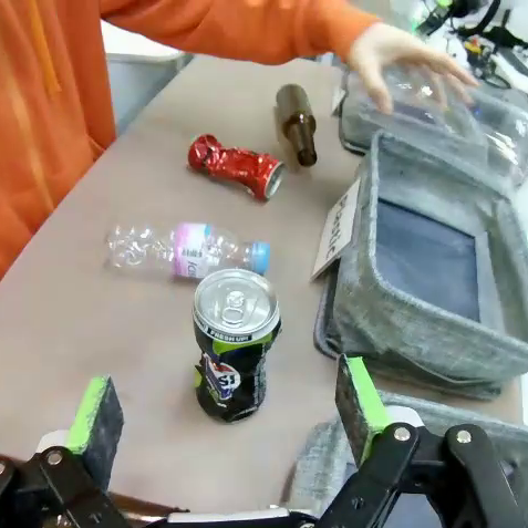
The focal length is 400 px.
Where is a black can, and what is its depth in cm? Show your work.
Pixel: (235, 359)
Opposite edges: (198, 346), (273, 343)
Span in pixels = √((273 - 198)² + (346 - 343)²) = 75 px
Real span ≈ 4.9 cm
Depth = focal length · real span / span in pixels = 400 · 4.9 / 75 = 26.1 cm
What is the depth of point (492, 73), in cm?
130.5
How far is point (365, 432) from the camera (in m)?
0.101
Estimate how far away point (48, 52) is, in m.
0.413
